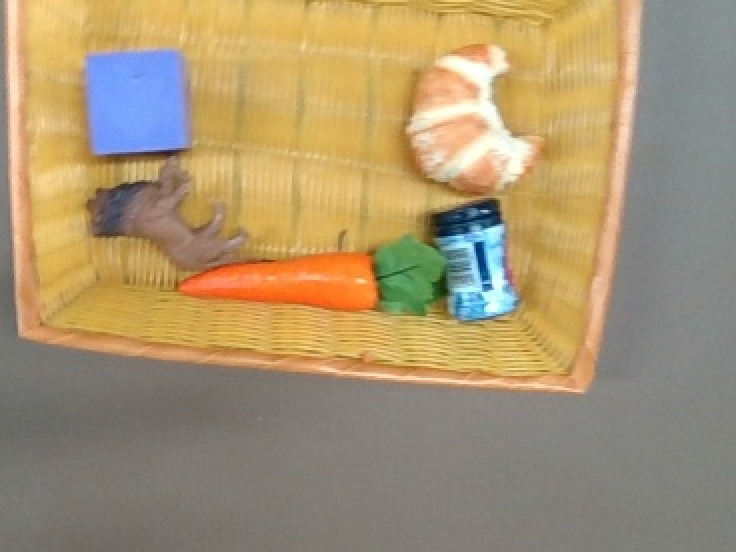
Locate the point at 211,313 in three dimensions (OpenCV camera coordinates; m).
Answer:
(-0.112, 0.027, 0.541)

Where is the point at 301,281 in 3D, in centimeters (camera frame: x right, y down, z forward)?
(-4.8, 0.4, 54.1)

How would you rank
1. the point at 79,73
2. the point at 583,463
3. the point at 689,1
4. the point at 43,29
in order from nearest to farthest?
the point at 43,29
the point at 79,73
the point at 689,1
the point at 583,463

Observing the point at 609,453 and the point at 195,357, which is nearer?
the point at 195,357

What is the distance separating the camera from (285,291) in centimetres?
54.3

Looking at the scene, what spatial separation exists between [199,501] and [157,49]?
1.104ft

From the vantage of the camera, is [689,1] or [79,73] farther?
[689,1]

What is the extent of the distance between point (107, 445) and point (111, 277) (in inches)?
5.18

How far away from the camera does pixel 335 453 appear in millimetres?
587

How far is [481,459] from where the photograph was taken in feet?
1.956

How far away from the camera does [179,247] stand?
1.755 ft

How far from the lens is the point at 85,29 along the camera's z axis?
52.3 cm

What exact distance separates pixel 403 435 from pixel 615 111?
271 mm

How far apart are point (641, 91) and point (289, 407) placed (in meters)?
0.339

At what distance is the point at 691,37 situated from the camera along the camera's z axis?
566 mm

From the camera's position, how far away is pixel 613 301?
58.7 cm

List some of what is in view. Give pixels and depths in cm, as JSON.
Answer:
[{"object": "purple block", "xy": [141, 103], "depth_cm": 48.4}, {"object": "carrot", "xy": [281, 283], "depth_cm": 54.2}, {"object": "croissant", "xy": [471, 123], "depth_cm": 51.8}, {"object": "brown toy", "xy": [161, 219], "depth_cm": 52.7}, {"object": "yellow basket", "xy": [33, 117], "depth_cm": 48.5}, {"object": "small jar", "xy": [475, 261], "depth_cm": 52.9}]

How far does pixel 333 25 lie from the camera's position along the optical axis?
0.545 metres
